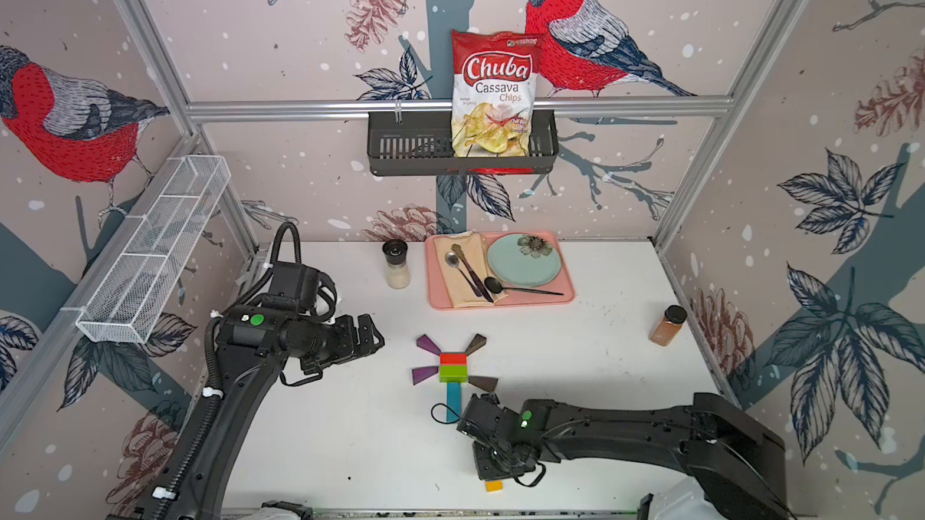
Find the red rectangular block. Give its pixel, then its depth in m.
(445, 359), 0.966 m
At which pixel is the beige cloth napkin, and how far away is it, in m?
(461, 293), 1.106 m
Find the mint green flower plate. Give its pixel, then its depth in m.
(513, 260), 1.174 m
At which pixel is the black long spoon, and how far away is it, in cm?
(492, 284), 110.8 cm
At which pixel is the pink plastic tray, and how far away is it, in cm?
(479, 270), 115.3 cm
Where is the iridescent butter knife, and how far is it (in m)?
(486, 294), 1.106 m
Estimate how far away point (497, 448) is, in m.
0.702
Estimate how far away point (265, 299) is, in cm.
57.0
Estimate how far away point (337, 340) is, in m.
0.657
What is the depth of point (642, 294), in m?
1.120
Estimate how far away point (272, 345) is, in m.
0.487
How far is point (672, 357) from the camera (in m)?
1.001
